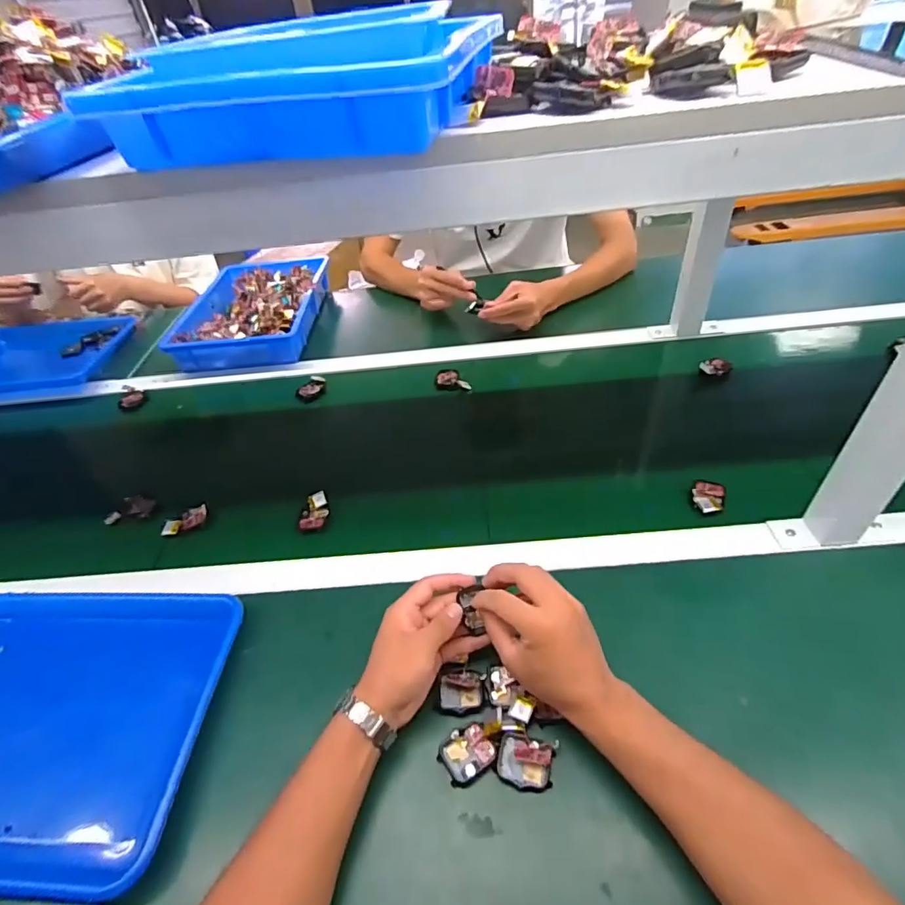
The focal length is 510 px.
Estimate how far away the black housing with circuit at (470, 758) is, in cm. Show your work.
Opposite edges: (440, 762), (491, 733)
Real span ≈ 4.9 cm
Apparent span = √((491 - 440)² + (762 - 733)²) = 59 px
Distance = focal length × real span / apparent span = 510 × 4.9 / 59 = 42.4 cm
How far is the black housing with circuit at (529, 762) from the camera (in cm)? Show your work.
Opposite edges: (525, 734), (525, 791)
Real span ≈ 4.8 cm
Apparent span = 791 - 734 = 57 px
Distance = focal length × real span / apparent span = 510 × 4.8 / 57 = 42.9 cm
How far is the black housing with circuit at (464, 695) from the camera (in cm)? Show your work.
Opposite edges: (461, 668), (461, 716)
Real span ≈ 4.4 cm
Apparent span = 716 - 668 = 48 px
Distance = focal length × real span / apparent span = 510 × 4.4 / 48 = 46.8 cm
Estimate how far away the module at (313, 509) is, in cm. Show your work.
Opposite edges: (323, 490), (307, 532)
Real span ≈ 5.8 cm
Apparent span = √((323 - 307)² + (532 - 490)²) = 45 px
Distance = focal length × real span / apparent span = 510 × 5.8 / 45 = 65.7 cm
